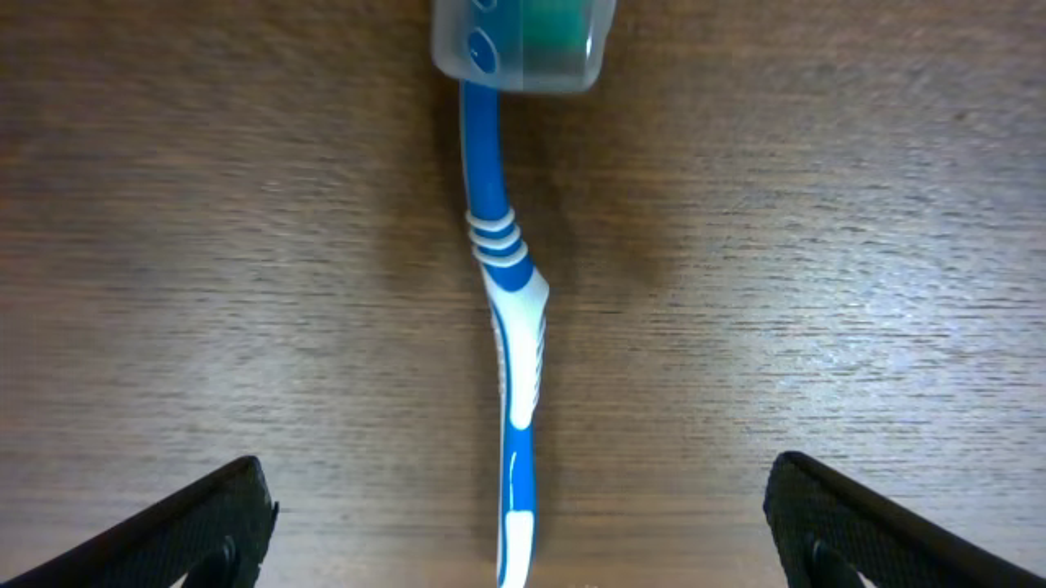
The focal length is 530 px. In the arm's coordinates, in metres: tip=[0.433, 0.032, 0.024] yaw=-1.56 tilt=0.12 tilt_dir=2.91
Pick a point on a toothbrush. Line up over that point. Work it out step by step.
Toothbrush: pixel (517, 286)
Where the gripper would land: (523, 405)
Offset right in the picture ≈ -0.002 m
Offset up in the picture ≈ 0.029 m
Picture right, in the arm's axes = (cos(yaw), sin(yaw)) = (cos(-1.56), sin(-1.56)) = (0.011, -1.000)
Picture up, in the arm's axes = (-sin(yaw), cos(yaw)) = (1.000, 0.011)
Move = offset right × picture right + offset up × picture up = -0.002 × (0.011, -1.000) + 0.029 × (1.000, 0.011) = (0.029, 0.002) m
Goal = tip + move = (0.433, 0.032) + (0.029, 0.002) = (0.462, 0.034) m
Length of the move = √(0.029² + 0.002²) = 0.029 m
Already lined up (within 0.02 m)? 0.029 ≥ 0.02, so no
